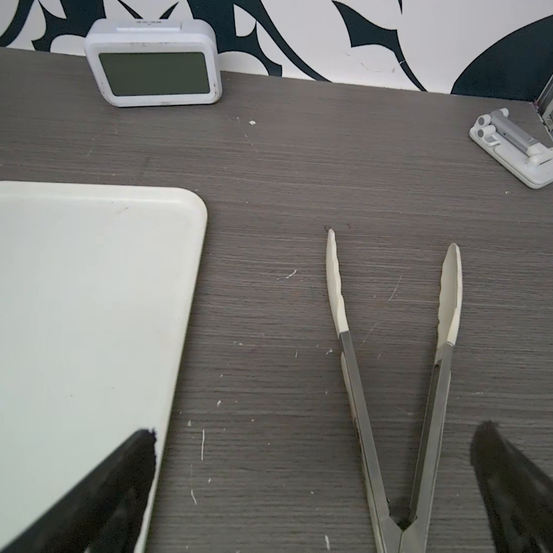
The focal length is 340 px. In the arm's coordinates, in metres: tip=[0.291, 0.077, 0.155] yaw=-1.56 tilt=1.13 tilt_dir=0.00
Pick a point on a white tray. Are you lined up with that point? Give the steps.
White tray: pixel (19, 333)
Where the gripper would land if lowered vertically: (306, 497)
Offset right in the image ~ -0.211 m
Offset up in the image ~ 0.093 m
Image right, in the arm's axes = (cos(yaw), sin(yaw)) = (cos(-1.56), sin(-1.56)) = (0.011, -1.000)
Image up, in the arm's axes = (-sin(yaw), cos(yaw)) = (1.000, 0.011)
Move = offset right * image right + offset up * image up = -0.211 * (0.011, -1.000) + 0.093 * (1.000, 0.011) = (0.091, 0.212) m
New position = tip + move = (0.291, 0.077) + (0.091, 0.212) = (0.382, 0.289) m
Length of the move = sqrt(0.091**2 + 0.212**2) = 0.231 m
Lined up (within 0.02 m)? 0.231 >= 0.02, so no
